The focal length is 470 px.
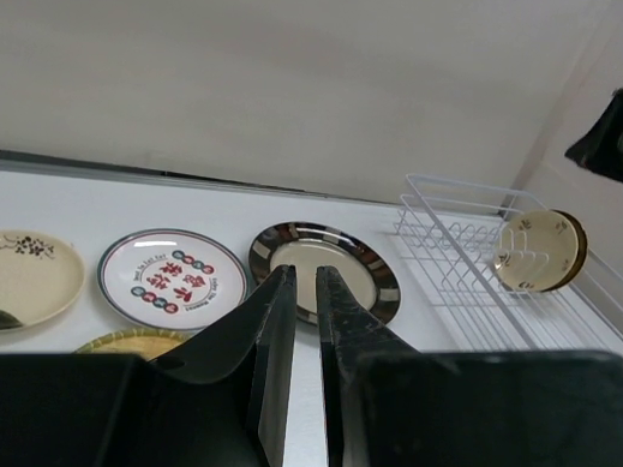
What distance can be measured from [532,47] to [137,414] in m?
0.994

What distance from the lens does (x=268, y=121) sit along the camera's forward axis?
787 millimetres

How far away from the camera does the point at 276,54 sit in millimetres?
720

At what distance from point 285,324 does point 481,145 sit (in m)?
0.950

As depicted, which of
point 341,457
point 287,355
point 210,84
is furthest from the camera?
point 210,84

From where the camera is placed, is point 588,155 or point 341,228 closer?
point 588,155

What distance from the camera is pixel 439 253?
2.800 feet

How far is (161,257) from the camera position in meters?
0.608

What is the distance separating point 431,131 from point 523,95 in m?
0.208

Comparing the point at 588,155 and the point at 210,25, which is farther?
the point at 210,25

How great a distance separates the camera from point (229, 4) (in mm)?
654

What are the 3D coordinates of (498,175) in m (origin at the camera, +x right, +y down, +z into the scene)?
(0.425, -0.131, 1.049)

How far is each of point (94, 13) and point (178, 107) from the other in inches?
6.59

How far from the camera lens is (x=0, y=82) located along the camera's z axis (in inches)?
24.70

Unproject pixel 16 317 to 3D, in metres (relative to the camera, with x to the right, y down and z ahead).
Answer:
(-0.297, 0.084, 0.477)

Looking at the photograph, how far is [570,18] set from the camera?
2.771 feet

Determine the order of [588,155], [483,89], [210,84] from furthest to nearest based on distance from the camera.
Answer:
[483,89], [210,84], [588,155]

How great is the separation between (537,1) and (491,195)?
1.386ft

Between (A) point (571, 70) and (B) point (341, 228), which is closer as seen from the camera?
(B) point (341, 228)

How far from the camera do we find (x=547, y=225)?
0.801m

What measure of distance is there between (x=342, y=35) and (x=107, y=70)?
0.355m

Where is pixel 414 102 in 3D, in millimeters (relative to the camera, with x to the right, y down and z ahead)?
(190, -241, 853)

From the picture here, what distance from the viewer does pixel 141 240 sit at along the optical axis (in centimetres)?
61.0
